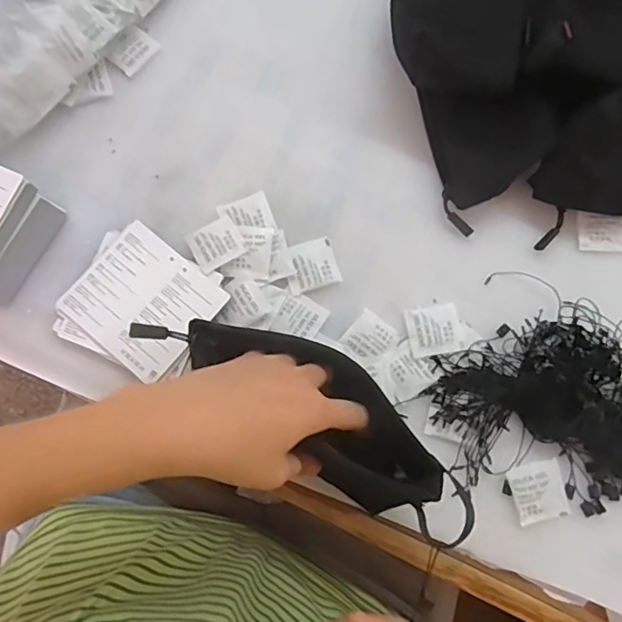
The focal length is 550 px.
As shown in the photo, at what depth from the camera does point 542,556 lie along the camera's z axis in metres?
0.398

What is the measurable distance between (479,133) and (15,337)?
39.4 centimetres

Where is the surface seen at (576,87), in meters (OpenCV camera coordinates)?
(0.196, -0.165, 0.406)

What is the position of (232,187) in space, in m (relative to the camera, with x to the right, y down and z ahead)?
(-0.065, -0.101, 0.452)

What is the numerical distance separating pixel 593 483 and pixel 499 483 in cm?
6.9

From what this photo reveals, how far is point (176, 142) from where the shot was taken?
0.463m

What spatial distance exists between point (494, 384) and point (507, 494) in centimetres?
8.1

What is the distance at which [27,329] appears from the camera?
42.8 centimetres

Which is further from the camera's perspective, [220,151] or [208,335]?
[220,151]

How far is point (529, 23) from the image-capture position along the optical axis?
1.376ft

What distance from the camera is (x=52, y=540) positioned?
0.421 m

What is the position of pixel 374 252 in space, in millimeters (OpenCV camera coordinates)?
(51, -46, 438)

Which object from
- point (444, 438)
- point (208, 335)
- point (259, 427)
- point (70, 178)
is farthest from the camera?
point (70, 178)

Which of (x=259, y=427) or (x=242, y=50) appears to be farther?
(x=242, y=50)

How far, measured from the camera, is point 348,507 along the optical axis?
0.401m

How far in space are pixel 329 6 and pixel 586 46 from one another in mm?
222

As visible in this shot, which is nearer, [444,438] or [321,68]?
[444,438]

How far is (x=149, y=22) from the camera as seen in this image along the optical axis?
1.557 ft

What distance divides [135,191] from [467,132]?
0.271 metres

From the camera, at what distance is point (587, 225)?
0.448 meters

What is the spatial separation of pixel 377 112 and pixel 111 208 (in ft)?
0.779

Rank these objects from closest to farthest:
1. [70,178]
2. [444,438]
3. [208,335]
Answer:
[208,335], [444,438], [70,178]

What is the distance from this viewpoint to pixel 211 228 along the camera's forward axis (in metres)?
0.439
